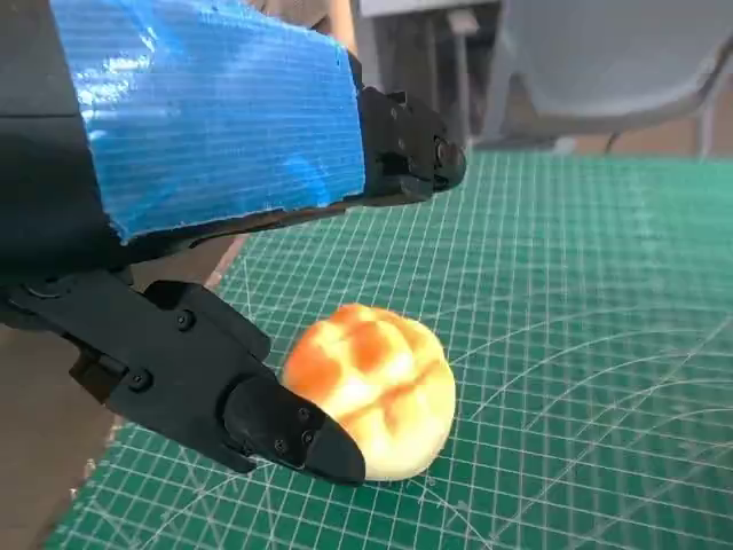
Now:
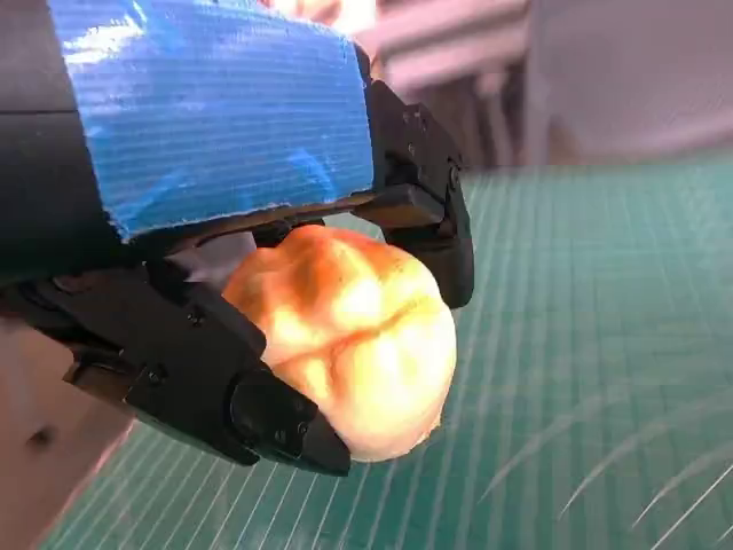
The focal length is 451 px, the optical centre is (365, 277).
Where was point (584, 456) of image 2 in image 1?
[539, 402]
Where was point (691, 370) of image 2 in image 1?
[616, 343]
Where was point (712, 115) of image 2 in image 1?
[653, 92]
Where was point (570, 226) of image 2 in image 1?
[538, 213]
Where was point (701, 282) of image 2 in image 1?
[631, 274]
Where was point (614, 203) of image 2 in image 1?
[573, 195]
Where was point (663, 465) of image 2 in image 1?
[591, 409]
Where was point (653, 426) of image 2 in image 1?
[587, 383]
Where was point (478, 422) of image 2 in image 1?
[463, 374]
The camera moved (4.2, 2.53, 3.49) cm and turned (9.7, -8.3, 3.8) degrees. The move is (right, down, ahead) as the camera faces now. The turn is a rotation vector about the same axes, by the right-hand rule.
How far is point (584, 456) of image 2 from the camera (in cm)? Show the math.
Match in image 1: (539, 402)
Lens distortion: small
With the camera's turn undone = (539, 402) rotated by (-9.7, 8.3, -3.8) degrees = (646, 486)
Parallax in x = 646 - 584 = 62 px
Pixels from centre = 646 - 365 = 281 px
Depth = (focal length * move right - pixels from centre * move ahead) / parallax = (451 * 4.2 - 281 * 3.49) / 62 = (1894.2 - 980.69) / 62 = 913.51 / 62 = 14.7 cm
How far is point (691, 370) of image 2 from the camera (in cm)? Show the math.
Match in image 1: (616, 343)
Lens distortion: small
With the camera's turn undone = (616, 343) rotated by (-9.7, 8.3, -3.8) degrees = (730, 413)
Parallax in y = 413 - 370 = 43 px
Pixels from centre = 413 - 277 = 136 px
Depth = (focal length * move down - pixels from centre * move ahead) / parallax = (451 * 2.53 - 136 * 3.49) / 43 = (1141.03 - 474.64) / 43 = 666.39 / 43 = 15.5 cm
